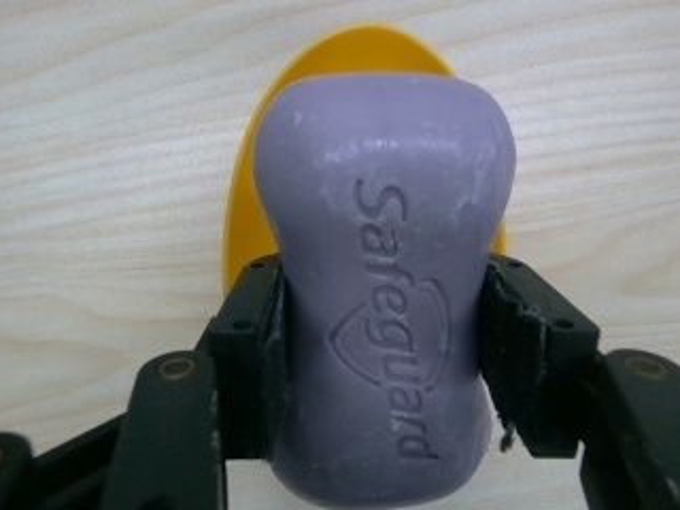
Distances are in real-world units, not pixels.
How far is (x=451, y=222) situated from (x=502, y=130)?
0.061 feet

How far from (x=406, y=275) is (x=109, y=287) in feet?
0.46

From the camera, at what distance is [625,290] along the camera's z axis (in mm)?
185

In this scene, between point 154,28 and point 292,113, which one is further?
point 154,28

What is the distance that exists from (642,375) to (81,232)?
0.590 ft

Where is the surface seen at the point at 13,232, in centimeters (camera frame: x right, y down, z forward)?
(-12.2, -0.8, 17.3)

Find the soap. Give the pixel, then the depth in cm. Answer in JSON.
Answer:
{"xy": [383, 287], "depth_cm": 7.8}

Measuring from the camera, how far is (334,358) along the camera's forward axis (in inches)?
3.23

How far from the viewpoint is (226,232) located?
0.366 ft

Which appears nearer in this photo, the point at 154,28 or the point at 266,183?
the point at 266,183

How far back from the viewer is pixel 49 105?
173 mm

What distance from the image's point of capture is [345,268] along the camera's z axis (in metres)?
0.08

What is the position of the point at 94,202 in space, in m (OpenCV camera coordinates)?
(-0.093, -0.020, 0.174)

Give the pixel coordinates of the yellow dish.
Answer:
(249,200)

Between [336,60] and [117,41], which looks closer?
[336,60]

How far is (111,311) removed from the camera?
17.5 centimetres

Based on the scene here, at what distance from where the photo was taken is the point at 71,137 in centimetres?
17.3

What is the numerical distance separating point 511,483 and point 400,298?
149mm

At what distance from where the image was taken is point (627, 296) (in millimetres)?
185
